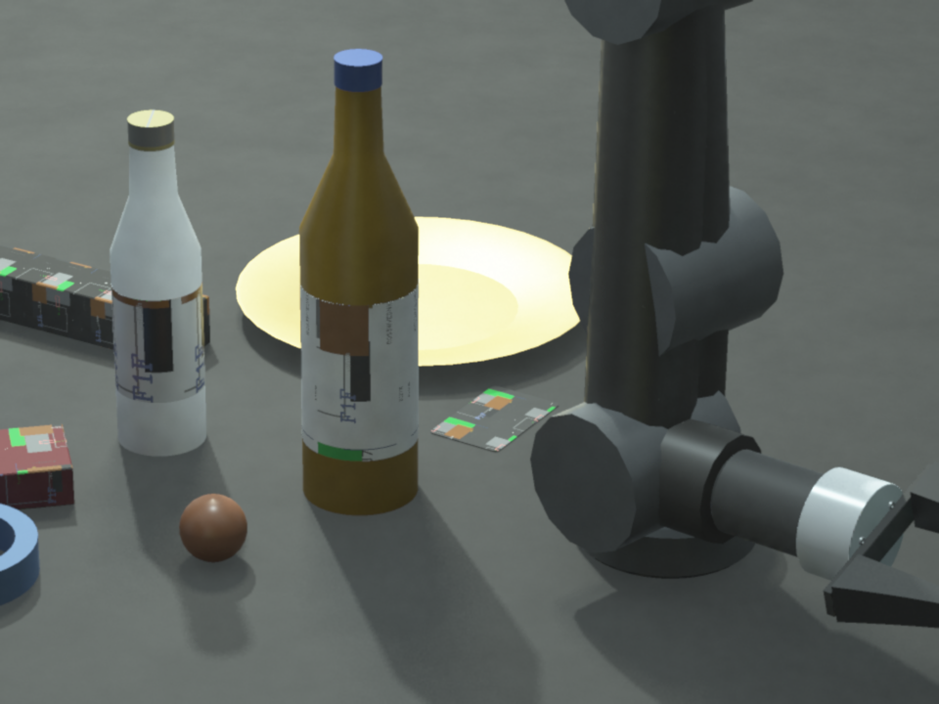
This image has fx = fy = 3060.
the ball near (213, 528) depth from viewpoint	6.2 feet
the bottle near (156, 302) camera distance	6.6 feet
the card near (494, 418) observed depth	6.9 feet
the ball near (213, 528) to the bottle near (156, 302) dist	0.6 feet
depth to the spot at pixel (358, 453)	6.4 feet
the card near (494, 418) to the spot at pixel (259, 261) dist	0.9 feet
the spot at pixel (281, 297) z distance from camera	7.4 feet
